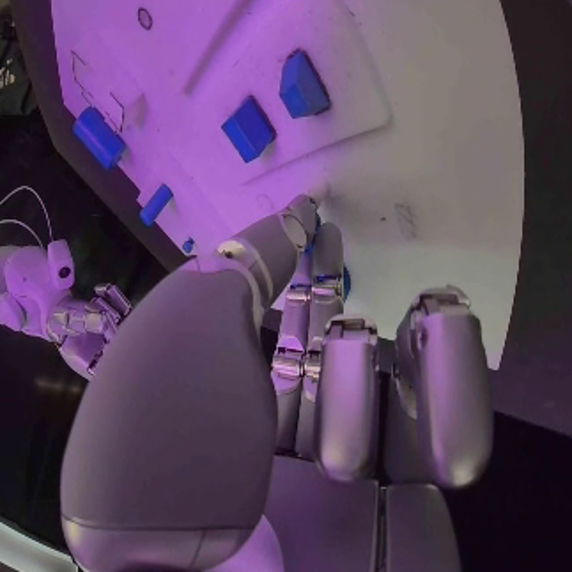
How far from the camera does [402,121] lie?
0.09 m

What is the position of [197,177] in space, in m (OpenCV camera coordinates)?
(-0.079, -0.082, 0.205)

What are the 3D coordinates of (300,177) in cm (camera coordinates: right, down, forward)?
(1.0, -5.5, 15.0)

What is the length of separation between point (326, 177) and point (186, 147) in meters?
0.12

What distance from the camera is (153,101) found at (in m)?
0.15

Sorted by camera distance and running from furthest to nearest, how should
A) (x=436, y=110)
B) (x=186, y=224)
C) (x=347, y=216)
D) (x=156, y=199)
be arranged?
1. (x=186, y=224)
2. (x=156, y=199)
3. (x=347, y=216)
4. (x=436, y=110)

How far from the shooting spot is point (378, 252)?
0.16m

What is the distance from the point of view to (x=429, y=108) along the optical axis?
81 millimetres

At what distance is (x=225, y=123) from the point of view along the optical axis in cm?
11.0

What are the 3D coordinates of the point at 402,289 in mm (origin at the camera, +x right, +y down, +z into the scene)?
(85, 1, 166)

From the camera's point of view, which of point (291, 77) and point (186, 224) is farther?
point (186, 224)

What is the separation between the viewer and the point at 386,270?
0.16 metres

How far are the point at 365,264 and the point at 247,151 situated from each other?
0.10 m

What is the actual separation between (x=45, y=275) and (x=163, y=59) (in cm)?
30.6

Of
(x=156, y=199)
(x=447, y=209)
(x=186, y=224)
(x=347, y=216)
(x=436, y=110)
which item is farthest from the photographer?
(x=186, y=224)

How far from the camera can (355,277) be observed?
191mm

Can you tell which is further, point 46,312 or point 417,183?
point 46,312

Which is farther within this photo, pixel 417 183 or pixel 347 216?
pixel 347 216

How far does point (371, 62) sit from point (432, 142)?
37mm

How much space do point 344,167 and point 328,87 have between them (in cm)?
4.1

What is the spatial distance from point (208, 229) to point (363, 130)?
0.671ft

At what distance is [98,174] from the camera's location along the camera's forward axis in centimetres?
37.7

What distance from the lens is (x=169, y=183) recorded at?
0.754 feet
